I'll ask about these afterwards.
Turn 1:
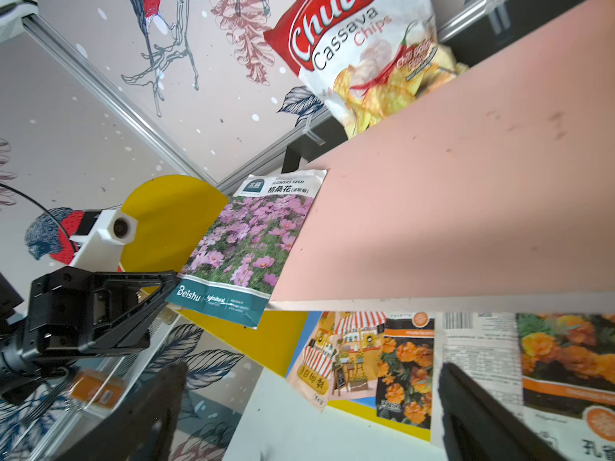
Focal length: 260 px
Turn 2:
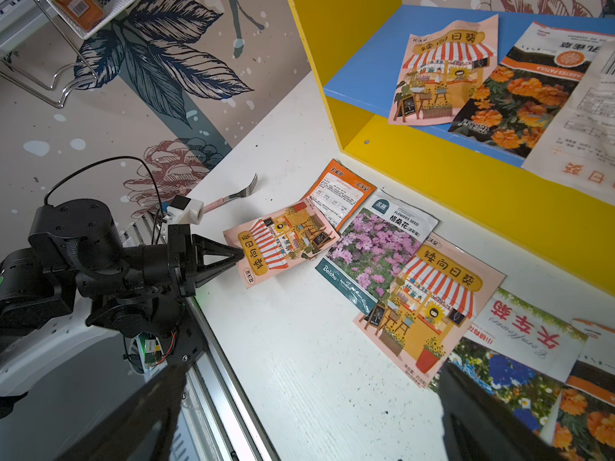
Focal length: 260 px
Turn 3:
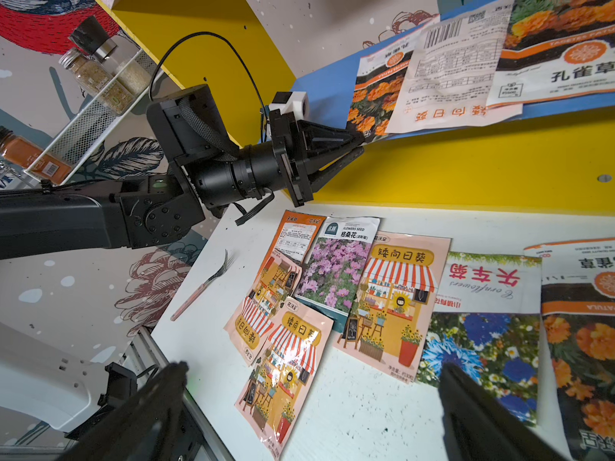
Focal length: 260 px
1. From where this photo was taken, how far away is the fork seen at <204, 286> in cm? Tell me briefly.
About 61.3 centimetres.
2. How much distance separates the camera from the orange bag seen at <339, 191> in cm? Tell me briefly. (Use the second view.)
Somewhere near 48.2 centimetres.
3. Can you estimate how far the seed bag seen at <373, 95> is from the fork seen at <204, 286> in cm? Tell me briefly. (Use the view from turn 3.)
Somewhere around 51.8 centimetres.
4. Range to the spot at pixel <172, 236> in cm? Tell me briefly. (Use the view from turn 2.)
Looks like 35.0 centimetres.
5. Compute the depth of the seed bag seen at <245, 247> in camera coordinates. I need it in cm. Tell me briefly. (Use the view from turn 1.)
25.5 centimetres, roughly.
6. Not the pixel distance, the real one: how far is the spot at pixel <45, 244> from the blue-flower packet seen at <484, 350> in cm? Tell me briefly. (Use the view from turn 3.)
They're about 43.3 centimetres apart.
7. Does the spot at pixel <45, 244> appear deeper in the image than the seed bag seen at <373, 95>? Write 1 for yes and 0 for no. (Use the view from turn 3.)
0
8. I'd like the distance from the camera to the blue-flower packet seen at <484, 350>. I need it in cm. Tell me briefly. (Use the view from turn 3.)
Depth: 25.8 centimetres.
